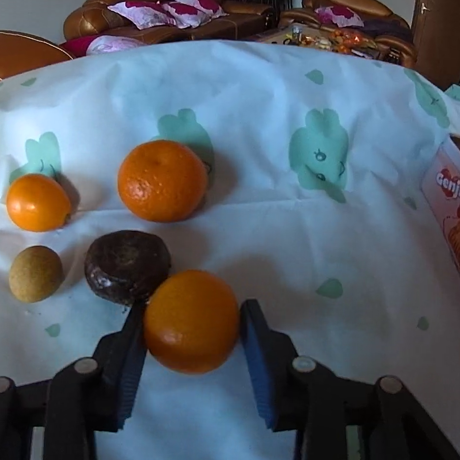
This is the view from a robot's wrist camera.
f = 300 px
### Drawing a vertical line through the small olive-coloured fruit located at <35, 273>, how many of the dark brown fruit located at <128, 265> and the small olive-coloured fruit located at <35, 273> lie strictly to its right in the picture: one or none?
one

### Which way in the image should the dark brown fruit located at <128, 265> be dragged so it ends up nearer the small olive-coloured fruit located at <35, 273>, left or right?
left

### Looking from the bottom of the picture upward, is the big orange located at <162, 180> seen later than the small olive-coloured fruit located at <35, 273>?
yes

